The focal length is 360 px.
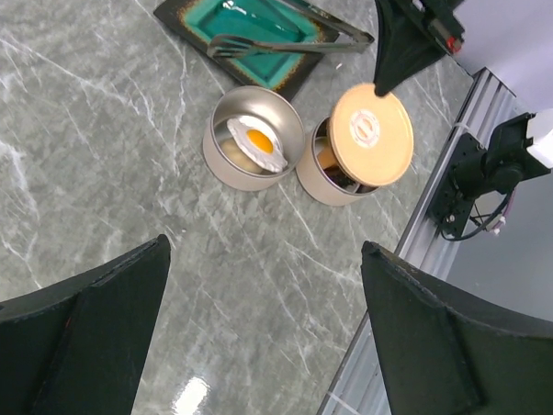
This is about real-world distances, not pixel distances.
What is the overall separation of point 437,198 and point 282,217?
27.1cm

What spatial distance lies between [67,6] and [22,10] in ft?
0.156

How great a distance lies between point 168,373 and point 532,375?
38.7 cm

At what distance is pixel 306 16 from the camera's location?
555 mm

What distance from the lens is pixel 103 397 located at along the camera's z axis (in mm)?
96

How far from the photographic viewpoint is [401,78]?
0.387 metres

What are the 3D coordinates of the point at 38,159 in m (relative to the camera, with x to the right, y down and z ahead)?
(-0.254, -0.051, 0.381)

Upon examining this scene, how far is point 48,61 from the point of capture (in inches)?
16.15

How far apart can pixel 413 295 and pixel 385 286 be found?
0.025m

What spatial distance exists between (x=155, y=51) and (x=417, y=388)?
488 millimetres

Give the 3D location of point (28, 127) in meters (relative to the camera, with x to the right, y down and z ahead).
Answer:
(-0.268, -0.087, 0.385)

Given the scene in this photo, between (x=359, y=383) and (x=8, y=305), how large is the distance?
45.3 cm

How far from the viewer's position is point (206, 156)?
430mm

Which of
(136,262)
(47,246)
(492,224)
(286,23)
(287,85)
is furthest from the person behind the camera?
(492,224)

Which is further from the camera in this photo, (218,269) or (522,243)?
(522,243)

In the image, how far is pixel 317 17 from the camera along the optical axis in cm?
55.7

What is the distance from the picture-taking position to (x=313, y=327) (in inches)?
17.64

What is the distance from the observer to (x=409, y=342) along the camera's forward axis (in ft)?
0.308

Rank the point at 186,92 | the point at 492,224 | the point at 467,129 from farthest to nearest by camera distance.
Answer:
the point at 467,129 → the point at 492,224 → the point at 186,92

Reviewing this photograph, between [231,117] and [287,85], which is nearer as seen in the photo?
[231,117]

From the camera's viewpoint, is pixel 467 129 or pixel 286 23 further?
pixel 467 129

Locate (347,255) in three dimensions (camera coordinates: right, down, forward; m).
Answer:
(0.098, 0.066, 0.492)

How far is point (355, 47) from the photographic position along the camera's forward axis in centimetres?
57.2
